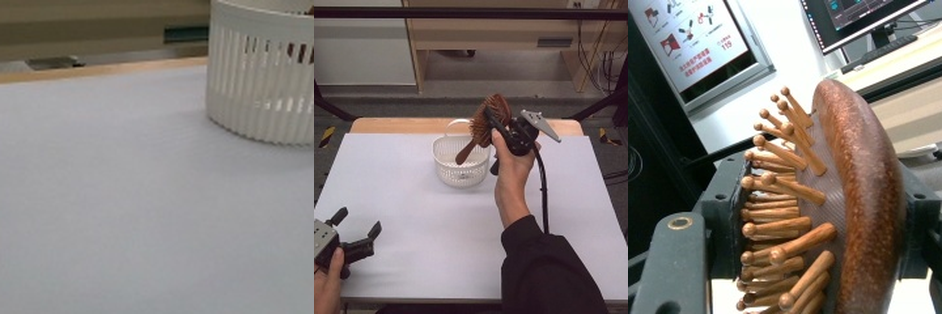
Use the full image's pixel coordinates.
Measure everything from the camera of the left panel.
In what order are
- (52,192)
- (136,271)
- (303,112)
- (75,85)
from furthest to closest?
1. (75,85)
2. (303,112)
3. (52,192)
4. (136,271)

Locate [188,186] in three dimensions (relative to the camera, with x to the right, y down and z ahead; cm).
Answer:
(2.0, 1.9, 27.6)

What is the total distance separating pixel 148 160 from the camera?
302 millimetres

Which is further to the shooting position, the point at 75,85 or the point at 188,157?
the point at 75,85

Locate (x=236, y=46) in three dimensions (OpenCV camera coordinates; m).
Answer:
(0.059, -0.082, 0.310)

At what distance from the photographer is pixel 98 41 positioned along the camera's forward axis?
1.51 metres

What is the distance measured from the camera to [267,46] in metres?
0.29

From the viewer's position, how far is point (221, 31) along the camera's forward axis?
31.7 cm

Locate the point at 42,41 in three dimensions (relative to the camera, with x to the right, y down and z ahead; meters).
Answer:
(-0.400, -0.406, 1.427)

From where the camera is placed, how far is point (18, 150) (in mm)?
304

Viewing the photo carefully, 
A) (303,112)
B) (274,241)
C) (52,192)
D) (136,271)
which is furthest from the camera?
(303,112)

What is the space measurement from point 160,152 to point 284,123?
0.10m

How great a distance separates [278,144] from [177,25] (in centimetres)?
137.2

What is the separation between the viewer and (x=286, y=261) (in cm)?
22.0

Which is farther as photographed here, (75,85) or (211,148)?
(75,85)

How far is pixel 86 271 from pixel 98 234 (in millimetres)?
27

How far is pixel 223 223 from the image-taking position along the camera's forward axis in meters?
0.24

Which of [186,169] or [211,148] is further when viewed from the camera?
[211,148]

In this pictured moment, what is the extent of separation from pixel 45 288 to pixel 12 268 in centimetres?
2.2

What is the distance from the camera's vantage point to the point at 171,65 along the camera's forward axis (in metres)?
0.56

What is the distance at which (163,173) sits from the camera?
0.945 ft

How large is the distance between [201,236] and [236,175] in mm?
72

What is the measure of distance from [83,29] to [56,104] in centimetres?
117.0
